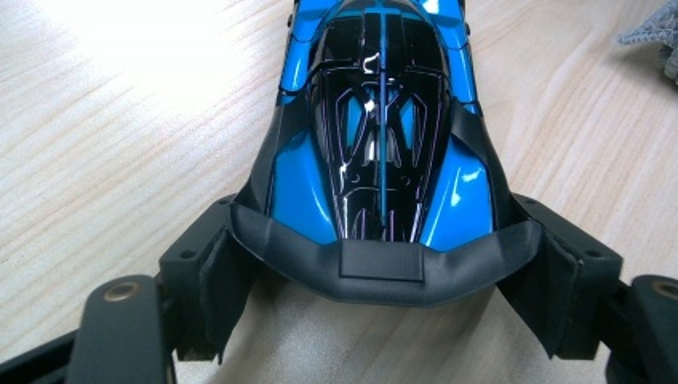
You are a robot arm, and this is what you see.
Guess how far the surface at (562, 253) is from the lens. 2.5 in
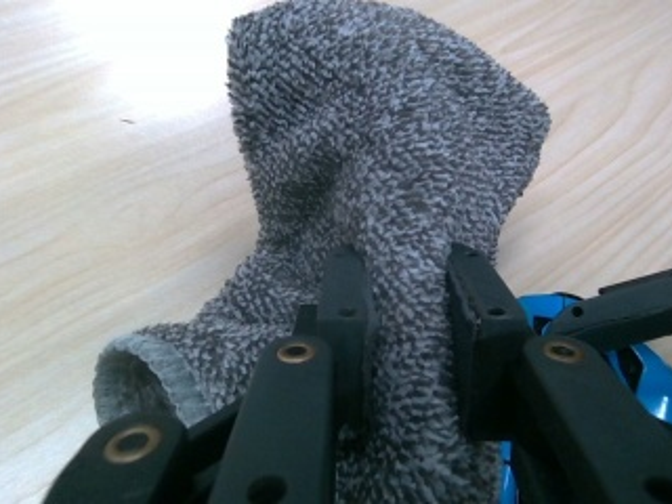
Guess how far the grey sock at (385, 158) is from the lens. 3.6 in
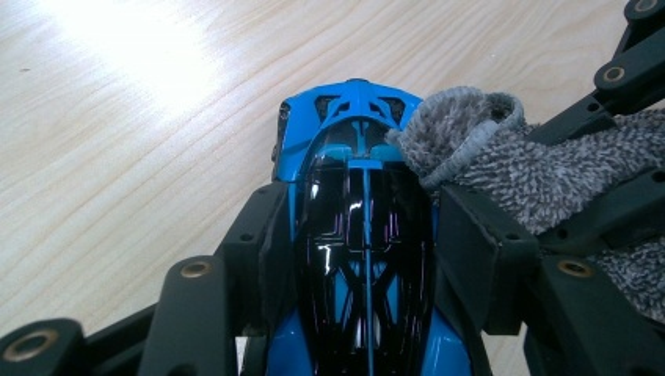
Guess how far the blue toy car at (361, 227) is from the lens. 3.5 in
